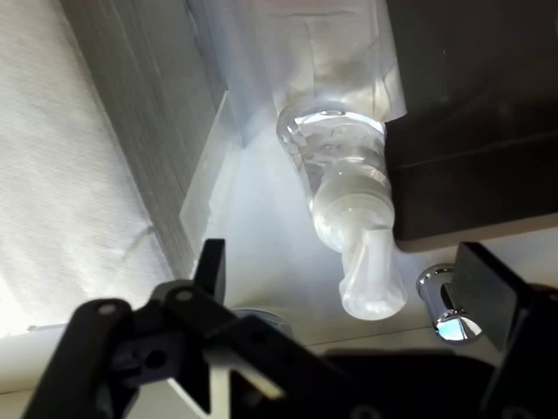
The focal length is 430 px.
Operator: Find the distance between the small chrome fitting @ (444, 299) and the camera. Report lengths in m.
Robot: 0.375 m
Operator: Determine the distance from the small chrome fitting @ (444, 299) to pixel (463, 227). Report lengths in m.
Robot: 0.075 m
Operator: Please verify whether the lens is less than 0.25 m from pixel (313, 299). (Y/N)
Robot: N
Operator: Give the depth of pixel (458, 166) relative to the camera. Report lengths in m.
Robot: 0.514 m
